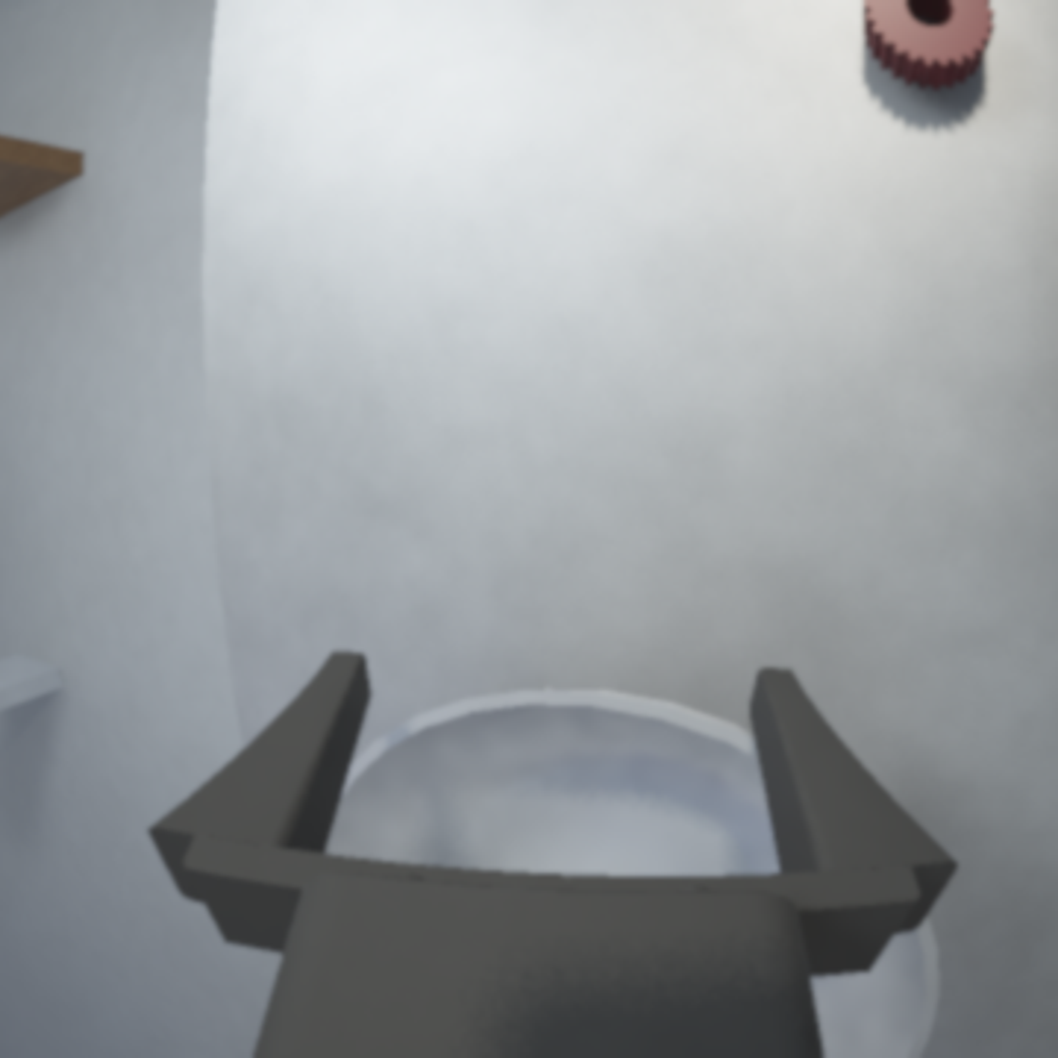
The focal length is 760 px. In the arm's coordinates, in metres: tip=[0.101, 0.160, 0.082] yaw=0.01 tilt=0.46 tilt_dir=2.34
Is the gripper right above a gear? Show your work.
Gear: pixel (930, 48)
Spot straight below the gripper: (643, 601)
Gap right in the picture ≈ 0.067 m
Gap up in the picture ≈ 0.135 m
Picture right, in the arm's axes = (cos(yaw), sin(yaw)) = (cos(0.01), sin(0.01)) = (1.000, 0.010)
Picture up, in the arm's axes = (-sin(yaw), cos(yaw)) = (-0.010, 1.000)
Move = gap right * picture right + gap up * picture up = 0.067 * (1.000, 0.010) + 0.135 * (-0.010, 1.000) = (0.066, 0.136) m
Target = tip + move = (0.101, 0.160) + (0.066, 0.136) = (0.167, 0.296) m
Length of the move = sqrt(0.066^2 + 0.136^2) = 0.151 m
Lined up (within 0.02 m)? 0.151 >= 0.02, so no
